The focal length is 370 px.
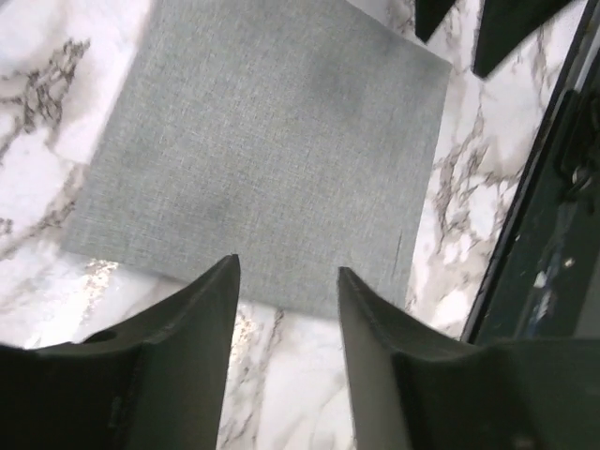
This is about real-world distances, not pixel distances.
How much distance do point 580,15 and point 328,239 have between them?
0.435 metres

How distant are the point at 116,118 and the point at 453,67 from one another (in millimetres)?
305

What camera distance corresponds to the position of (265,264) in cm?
26.9

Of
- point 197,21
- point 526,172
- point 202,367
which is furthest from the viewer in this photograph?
point 526,172

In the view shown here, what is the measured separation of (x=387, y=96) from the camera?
0.321m

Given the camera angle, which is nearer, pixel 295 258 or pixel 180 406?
pixel 180 406

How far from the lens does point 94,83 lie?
0.769ft

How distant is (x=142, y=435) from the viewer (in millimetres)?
66

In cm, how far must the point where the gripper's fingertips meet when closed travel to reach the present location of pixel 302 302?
13.6

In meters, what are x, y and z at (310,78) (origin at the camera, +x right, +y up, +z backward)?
(0.007, 0.121, -0.293)

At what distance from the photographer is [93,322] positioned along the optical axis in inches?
8.94

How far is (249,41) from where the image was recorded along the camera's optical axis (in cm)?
27.6

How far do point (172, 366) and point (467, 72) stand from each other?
0.390 metres

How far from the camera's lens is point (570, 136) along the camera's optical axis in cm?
40.8

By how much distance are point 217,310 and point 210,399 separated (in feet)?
0.084

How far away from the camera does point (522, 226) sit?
1.249ft

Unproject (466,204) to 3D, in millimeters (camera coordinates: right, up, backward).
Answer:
(157, 24, -351)

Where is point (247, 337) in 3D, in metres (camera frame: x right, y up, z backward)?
(-0.039, -0.078, -0.264)

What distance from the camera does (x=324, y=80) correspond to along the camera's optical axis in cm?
29.8

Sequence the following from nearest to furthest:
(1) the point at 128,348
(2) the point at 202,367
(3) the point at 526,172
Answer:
1. (1) the point at 128,348
2. (2) the point at 202,367
3. (3) the point at 526,172

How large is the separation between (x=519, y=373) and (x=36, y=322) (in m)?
0.259

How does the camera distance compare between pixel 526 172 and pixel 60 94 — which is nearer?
pixel 60 94

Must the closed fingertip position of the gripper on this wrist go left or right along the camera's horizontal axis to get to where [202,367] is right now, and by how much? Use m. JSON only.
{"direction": "left", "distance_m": 0.020}

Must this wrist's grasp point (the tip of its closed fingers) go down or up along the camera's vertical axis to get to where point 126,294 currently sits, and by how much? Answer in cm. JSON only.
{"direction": "down", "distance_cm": 2.3}

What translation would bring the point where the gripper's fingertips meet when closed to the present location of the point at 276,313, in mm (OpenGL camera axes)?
(-13, -44, -124)

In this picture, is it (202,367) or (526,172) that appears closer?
(202,367)

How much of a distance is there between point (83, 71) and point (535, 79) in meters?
0.436
